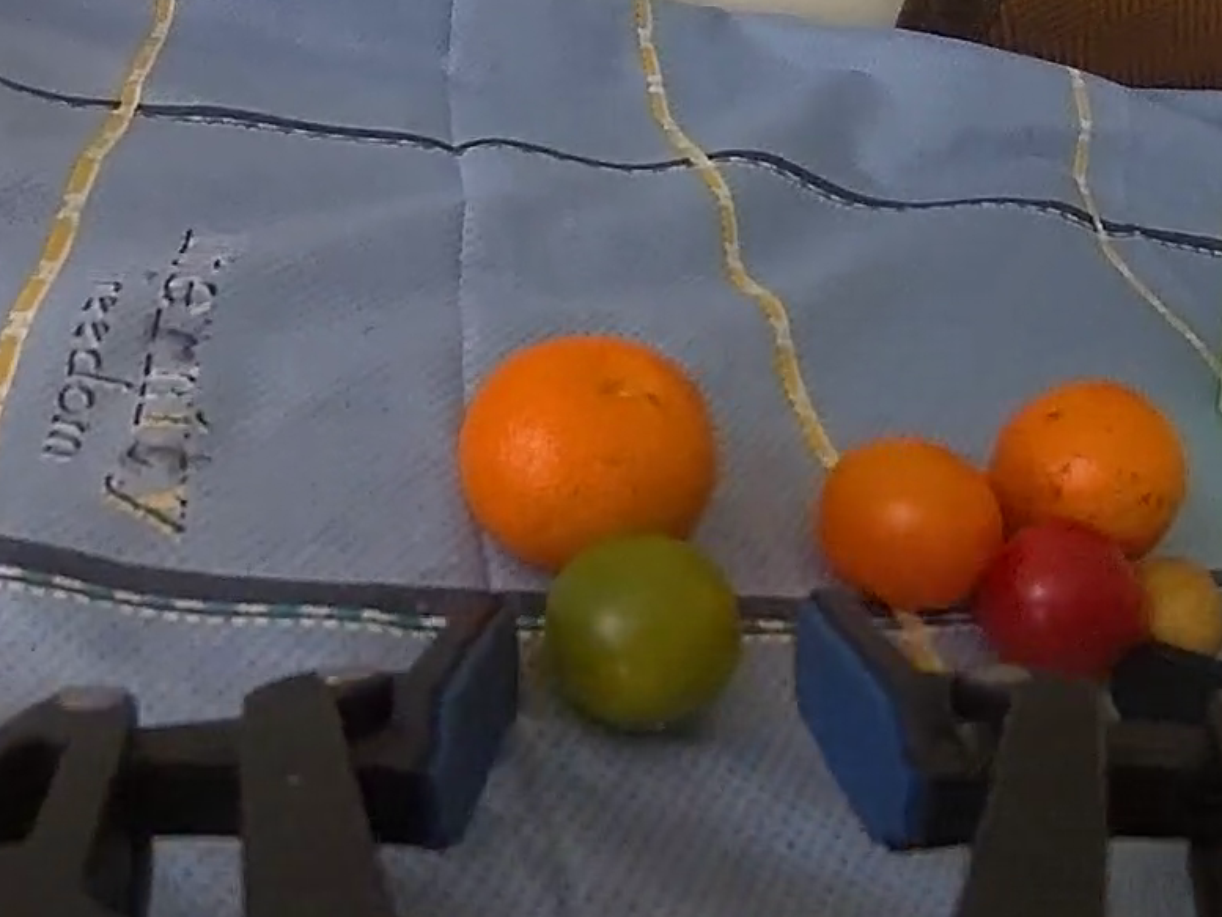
Operator: Cutting the photo along a vertical line between the red fruit at pixel [1060, 598] and the green fruit at pixel [644, 633], which half, right or left, would the green fruit at pixel [644, 633] end up in?
Robot: Left
Operator: Would pushing the red fruit at pixel [1060, 598] to the left, as seen from the camera, move it toward the large orange at pixel [588, 452]?
Robot: Yes
